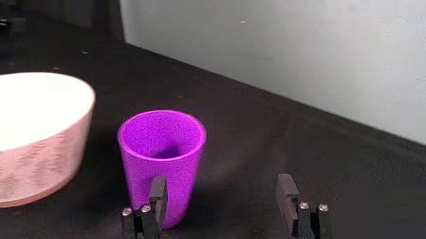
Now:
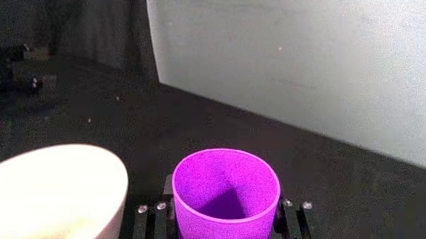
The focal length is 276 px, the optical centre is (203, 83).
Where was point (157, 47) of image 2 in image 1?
[126, 15]
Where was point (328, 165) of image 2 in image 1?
[270, 113]
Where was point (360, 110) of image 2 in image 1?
[310, 82]
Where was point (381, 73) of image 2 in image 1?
[329, 48]
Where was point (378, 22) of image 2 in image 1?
[330, 1]
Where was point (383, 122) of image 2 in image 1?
[328, 93]
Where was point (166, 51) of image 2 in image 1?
[136, 19]
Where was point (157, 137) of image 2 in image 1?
[121, 85]
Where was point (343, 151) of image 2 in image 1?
[285, 104]
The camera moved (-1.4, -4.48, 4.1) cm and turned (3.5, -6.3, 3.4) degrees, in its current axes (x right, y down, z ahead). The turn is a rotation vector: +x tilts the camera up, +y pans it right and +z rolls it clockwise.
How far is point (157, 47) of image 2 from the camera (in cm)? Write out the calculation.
Same point in image 1: (126, 15)
Lens distortion: small
Corrected for the turn = (126, 15) rotated by (-3.5, 6.3, -3.4) degrees = (155, 38)
Parallax in y = 38 − 47 = -9 px, too small to triangulate
Depth ≈ 104.6 cm
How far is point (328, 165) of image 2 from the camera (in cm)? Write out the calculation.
Same point in image 1: (270, 113)
Lens distortion: small
Corrected for the turn = (270, 113) rotated by (-3.5, 6.3, -3.4) degrees = (306, 126)
Parallax in y = 126 − 165 = -39 px
Pixels from centre = 126 − 83 = 43 px
Depth = (focal length × move down − pixels from centre × move ahead) / parallax = (276 × (-4.48) − 43 × 4.1) / (-39) = (-1236.48 − 176.3) / (-39) = -1412.78 / (-39) = 36.2 cm
